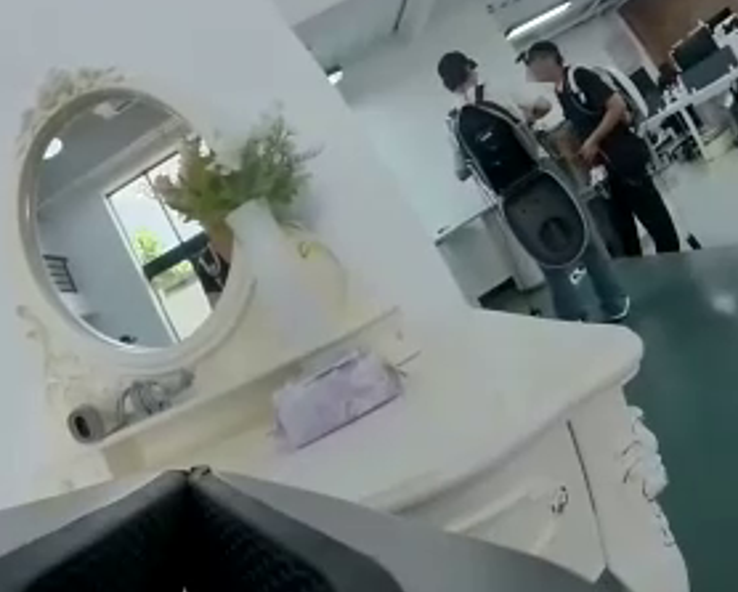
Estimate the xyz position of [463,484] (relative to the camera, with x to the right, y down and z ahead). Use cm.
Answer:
(8.0, 14.5, 32.2)

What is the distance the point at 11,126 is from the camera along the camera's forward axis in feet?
1.99

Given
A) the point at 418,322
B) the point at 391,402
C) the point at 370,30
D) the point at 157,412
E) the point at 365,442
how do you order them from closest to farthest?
the point at 365,442
the point at 391,402
the point at 157,412
the point at 418,322
the point at 370,30

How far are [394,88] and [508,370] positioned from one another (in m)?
3.65

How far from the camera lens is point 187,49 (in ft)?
2.25

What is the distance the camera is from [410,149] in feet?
11.51

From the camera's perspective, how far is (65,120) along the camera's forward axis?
0.63m

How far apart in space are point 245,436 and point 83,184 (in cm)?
61.3

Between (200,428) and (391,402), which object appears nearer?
(391,402)

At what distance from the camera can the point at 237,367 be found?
69.0cm

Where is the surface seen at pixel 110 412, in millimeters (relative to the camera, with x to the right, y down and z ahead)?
(-418, 214, 570)

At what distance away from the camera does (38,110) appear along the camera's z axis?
1.939 ft

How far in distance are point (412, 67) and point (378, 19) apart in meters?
0.69

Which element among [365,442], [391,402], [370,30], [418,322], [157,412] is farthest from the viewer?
[370,30]

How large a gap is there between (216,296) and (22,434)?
557mm

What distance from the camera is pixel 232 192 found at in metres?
0.57

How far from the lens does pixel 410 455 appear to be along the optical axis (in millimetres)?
361

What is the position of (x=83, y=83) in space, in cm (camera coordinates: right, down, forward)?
(-55.2, -45.1, 60.7)

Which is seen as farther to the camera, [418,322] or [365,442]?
[418,322]

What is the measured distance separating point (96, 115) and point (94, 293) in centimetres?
39.8

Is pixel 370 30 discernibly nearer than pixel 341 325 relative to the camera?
No

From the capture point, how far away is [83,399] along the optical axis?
0.64 m

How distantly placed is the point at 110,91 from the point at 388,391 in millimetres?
757
